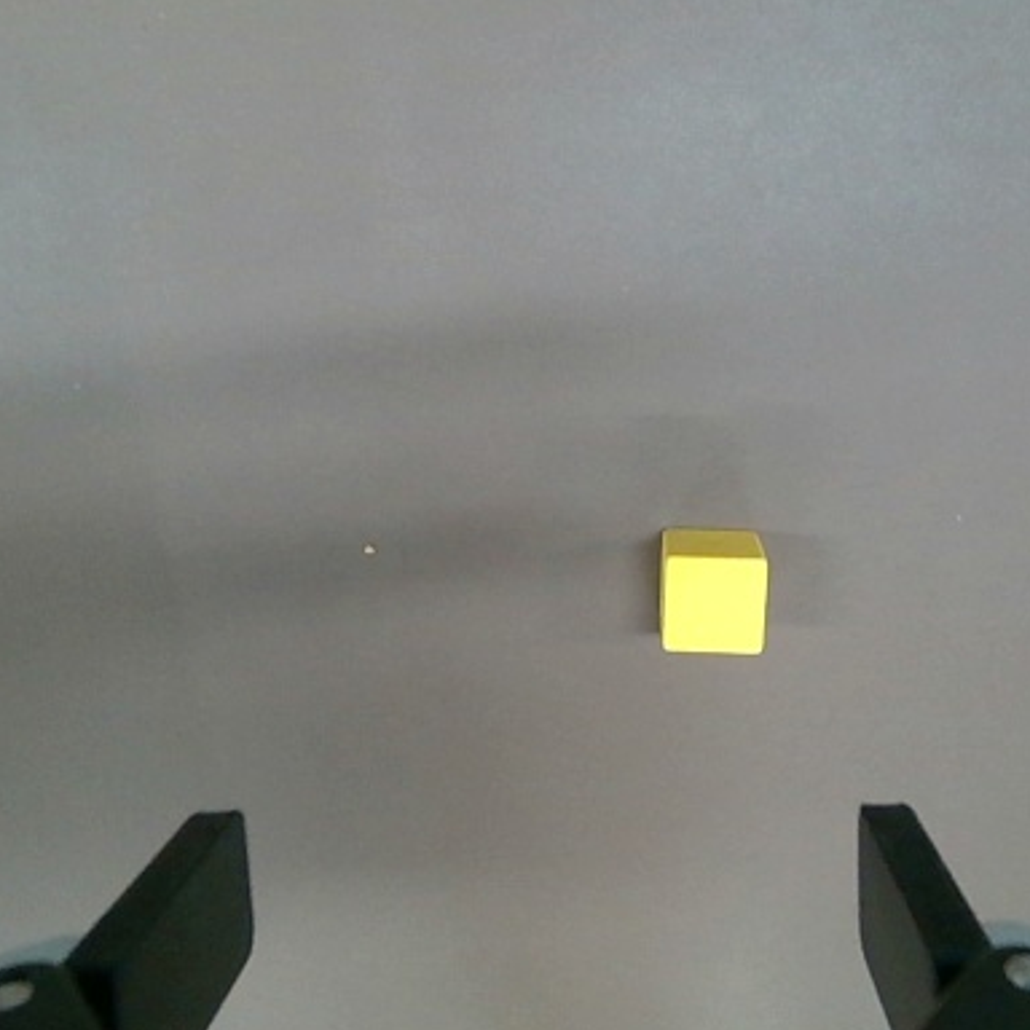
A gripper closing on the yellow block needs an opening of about 51 millimeters.
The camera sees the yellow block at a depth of 509 millimeters.
